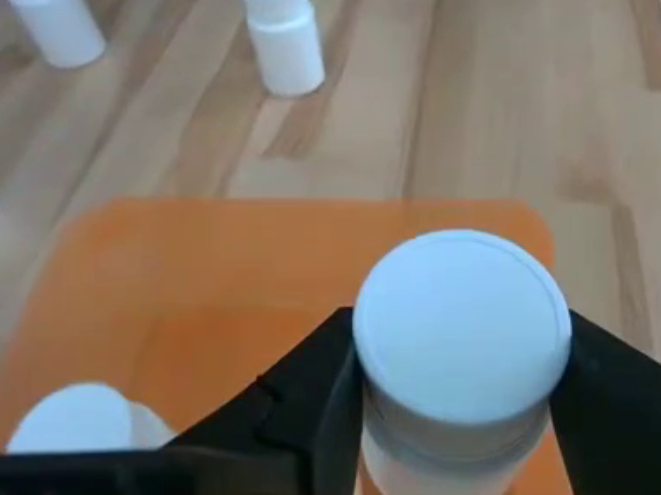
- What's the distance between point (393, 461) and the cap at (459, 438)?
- They're about 2.4 cm apart.
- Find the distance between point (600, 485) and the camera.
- Roughly 7.3 cm.
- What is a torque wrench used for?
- It is used to tighten a bolt or nut to a set amount of turning force.
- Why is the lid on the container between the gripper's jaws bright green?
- The lid between the jaws isn't green; it is white.
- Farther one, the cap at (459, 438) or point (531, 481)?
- Point (531, 481), by depth.
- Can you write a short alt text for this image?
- A black gripper holds a white-capped bottle above an orange surface, with more white containers nearby.
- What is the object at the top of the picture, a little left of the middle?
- It is a small white plastic container that looks like a bottle, standing on the wood surface.
